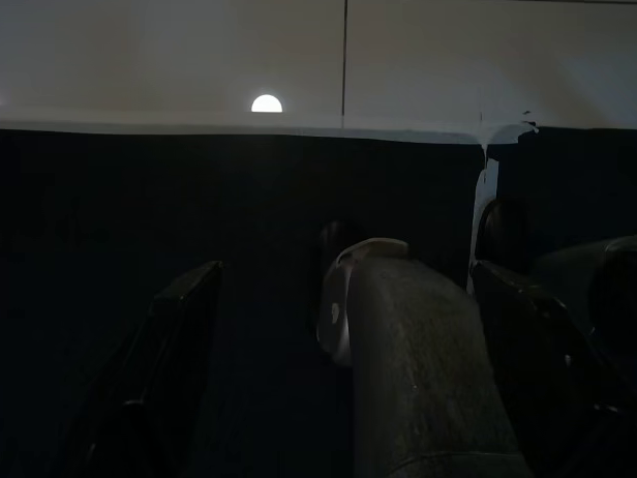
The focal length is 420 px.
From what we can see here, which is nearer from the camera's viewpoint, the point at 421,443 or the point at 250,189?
the point at 421,443

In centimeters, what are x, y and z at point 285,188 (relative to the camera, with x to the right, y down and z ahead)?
(-4.9, -7.6, 63.8)

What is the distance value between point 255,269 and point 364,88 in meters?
0.318

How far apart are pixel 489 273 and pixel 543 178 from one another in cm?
63.7

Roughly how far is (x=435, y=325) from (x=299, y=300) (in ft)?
1.710

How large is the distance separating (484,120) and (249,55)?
363 millimetres

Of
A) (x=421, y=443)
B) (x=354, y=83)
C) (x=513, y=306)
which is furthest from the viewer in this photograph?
(x=354, y=83)

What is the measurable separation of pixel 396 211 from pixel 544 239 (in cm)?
24.3

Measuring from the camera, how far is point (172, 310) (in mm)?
80

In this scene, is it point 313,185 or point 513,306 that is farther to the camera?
point 313,185

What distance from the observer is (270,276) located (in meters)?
0.658

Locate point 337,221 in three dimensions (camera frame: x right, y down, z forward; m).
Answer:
(0.029, -0.026, 0.640)

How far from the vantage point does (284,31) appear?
0.606m

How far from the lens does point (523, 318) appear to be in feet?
0.272

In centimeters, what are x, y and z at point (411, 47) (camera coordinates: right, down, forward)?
(13.6, -28.3, 61.4)

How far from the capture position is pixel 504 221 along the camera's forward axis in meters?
0.655

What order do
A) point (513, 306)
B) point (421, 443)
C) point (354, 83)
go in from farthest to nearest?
point (354, 83)
point (421, 443)
point (513, 306)

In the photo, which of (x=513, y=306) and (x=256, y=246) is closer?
(x=513, y=306)

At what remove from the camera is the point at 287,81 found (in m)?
0.616

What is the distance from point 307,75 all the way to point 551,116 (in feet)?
1.235

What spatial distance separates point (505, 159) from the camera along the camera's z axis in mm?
643

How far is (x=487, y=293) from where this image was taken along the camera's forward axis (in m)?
0.100

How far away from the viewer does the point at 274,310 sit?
0.666 meters
